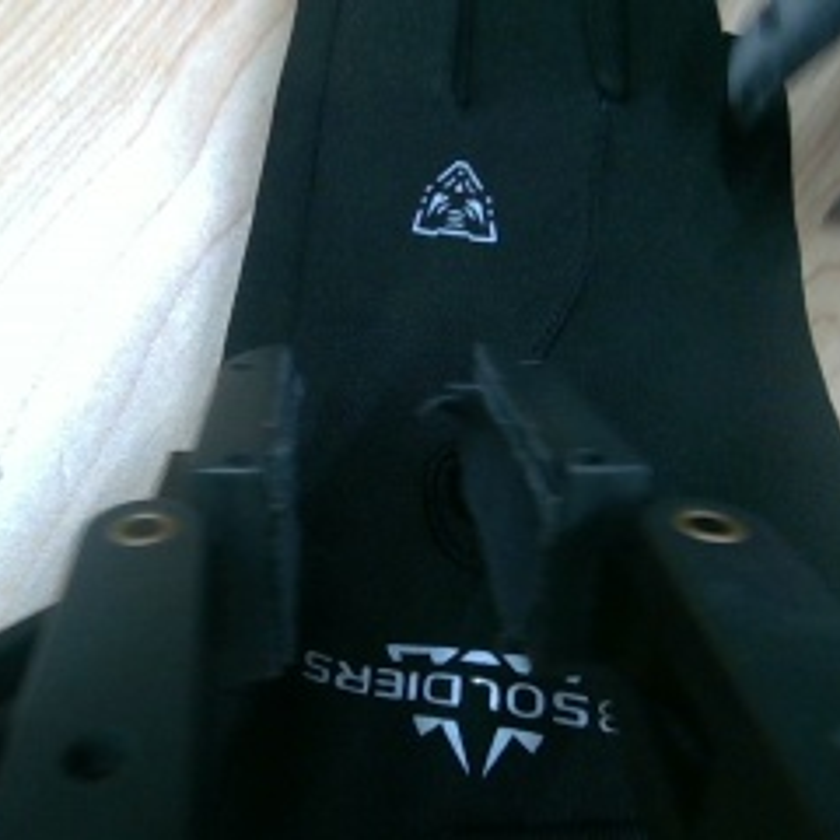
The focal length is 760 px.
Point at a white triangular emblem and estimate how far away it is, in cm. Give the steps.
Pixel: (456, 197)
Edges: (418, 203), (495, 203)
Span in pixels = 495 - 418 = 77 px
Physical span: about 1.4 cm
Depth = focal length * physical span / span in pixels = 760 * 1.4 / 77 = 13.8 cm
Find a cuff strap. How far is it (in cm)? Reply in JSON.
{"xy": [460, 715], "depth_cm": 9.8}
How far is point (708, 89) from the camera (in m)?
0.159
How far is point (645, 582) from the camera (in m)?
0.072
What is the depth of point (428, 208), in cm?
13.1
